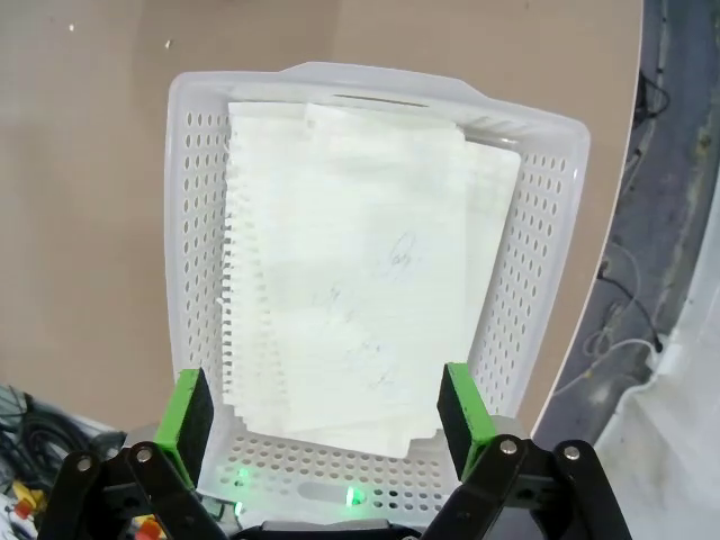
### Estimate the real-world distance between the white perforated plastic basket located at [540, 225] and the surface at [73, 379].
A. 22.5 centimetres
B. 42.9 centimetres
B.

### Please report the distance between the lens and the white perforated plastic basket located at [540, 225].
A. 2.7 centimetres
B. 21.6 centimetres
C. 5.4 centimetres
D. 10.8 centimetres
B.

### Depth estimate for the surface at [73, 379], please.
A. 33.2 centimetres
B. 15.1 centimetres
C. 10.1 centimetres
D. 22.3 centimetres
A.

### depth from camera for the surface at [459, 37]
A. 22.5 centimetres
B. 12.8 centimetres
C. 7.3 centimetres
A.

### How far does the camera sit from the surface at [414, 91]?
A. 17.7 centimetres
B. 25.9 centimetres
A.

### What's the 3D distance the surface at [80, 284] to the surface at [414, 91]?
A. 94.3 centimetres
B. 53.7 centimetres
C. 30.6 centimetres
C.

